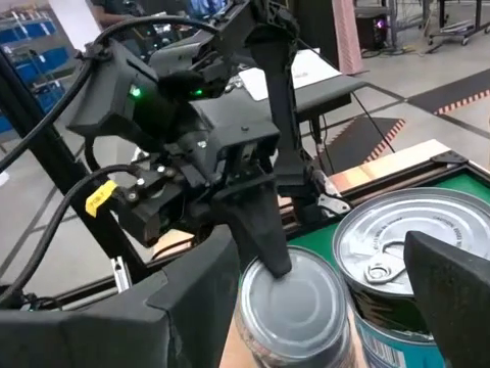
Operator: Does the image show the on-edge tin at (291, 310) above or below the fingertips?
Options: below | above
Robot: below
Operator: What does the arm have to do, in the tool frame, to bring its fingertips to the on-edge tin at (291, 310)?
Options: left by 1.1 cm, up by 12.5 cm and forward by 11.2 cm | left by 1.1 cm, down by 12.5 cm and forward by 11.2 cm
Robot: left by 1.1 cm, down by 12.5 cm and forward by 11.2 cm
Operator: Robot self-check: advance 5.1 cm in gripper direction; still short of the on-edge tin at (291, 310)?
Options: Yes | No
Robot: Yes
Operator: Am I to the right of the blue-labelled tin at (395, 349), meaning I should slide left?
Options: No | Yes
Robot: No
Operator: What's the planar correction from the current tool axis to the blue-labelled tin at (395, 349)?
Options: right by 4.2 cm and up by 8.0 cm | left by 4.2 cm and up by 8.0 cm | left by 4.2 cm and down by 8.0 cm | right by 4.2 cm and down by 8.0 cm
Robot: right by 4.2 cm and down by 8.0 cm
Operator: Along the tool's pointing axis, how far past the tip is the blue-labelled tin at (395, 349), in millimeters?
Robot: 32 mm
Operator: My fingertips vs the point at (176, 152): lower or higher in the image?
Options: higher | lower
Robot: lower
